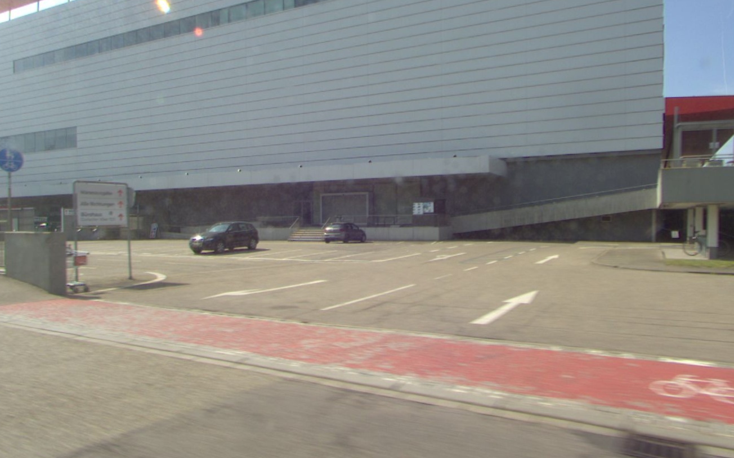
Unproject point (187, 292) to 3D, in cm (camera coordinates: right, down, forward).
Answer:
(-404, 137, 1230)

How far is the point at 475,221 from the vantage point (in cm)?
4217

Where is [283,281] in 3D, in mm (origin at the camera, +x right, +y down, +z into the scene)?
(-2276, 1372, 14928)

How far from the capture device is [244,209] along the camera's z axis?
5511 cm

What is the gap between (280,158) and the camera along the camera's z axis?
52.1 metres

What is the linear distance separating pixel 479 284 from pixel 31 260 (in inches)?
428

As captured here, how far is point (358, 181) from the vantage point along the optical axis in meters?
49.0

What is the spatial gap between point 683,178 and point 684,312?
1352 centimetres

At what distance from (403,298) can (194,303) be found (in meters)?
4.28

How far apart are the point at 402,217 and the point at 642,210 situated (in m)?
16.2

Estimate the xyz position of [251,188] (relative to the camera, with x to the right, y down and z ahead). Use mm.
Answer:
(-11476, -3876, 54655)

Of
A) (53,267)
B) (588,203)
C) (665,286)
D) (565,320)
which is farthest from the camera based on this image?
(588,203)

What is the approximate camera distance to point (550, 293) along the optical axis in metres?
12.5

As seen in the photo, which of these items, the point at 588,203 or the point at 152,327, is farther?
the point at 588,203

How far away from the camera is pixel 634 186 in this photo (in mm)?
39301

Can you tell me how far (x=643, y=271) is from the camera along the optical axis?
59.8ft

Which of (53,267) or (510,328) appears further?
(53,267)

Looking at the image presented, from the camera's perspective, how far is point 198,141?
56856mm

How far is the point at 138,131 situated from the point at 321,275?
2040 inches

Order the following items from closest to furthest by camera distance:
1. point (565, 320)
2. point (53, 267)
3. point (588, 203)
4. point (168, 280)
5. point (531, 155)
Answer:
point (565, 320), point (53, 267), point (168, 280), point (588, 203), point (531, 155)

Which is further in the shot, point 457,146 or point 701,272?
point 457,146

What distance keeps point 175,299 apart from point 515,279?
9.32 m

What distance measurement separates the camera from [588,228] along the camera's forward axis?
40641 millimetres
